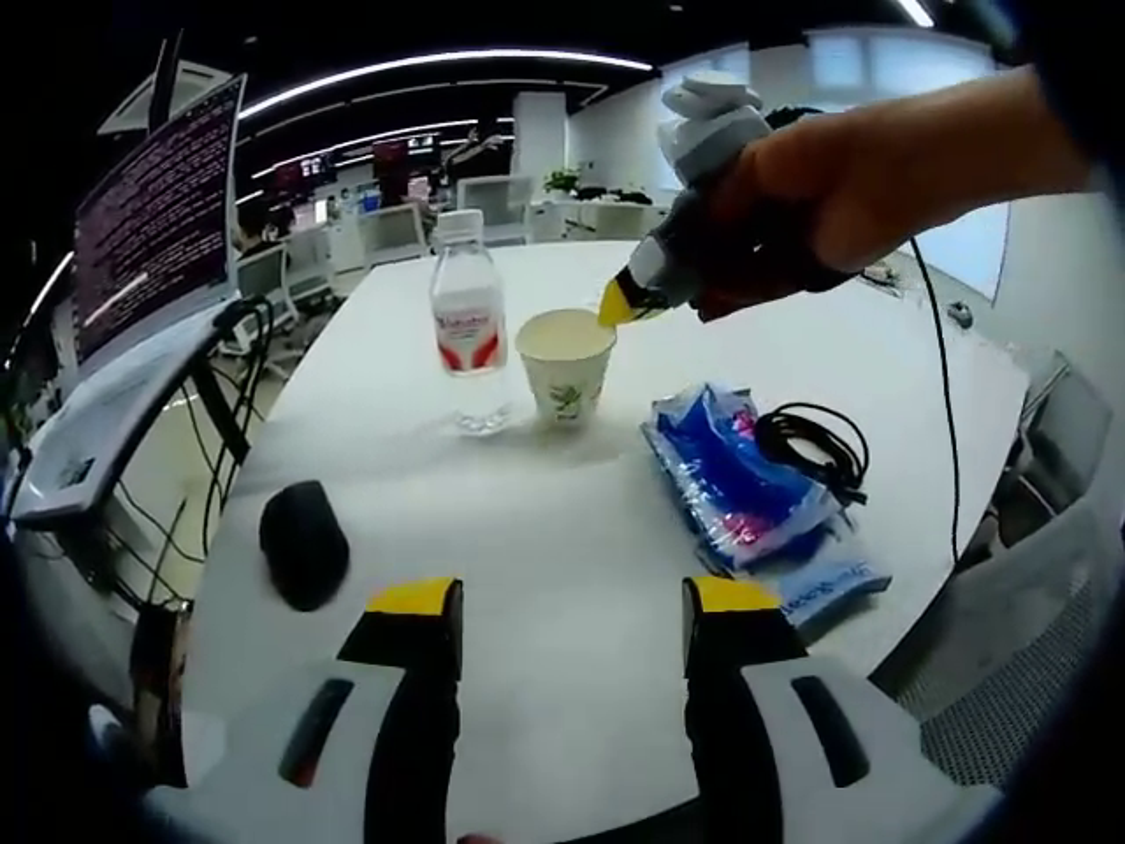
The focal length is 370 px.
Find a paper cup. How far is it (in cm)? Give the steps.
Location: (565, 347)
Edges: (543, 416), (573, 310)
Size in the image = √((573 - 543)² + (416 - 310)²) = 110 px
Actual size ≈ 9.2 cm
Depth = focal length × actual size / size in the image = 370 × 9.2 / 110 = 30.9 cm
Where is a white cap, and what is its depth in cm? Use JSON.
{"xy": [459, 227], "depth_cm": 21.6}
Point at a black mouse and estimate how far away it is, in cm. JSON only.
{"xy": [303, 540], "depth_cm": 18.2}
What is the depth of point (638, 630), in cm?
17.1
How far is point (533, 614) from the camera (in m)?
0.179
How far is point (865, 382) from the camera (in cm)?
39.8
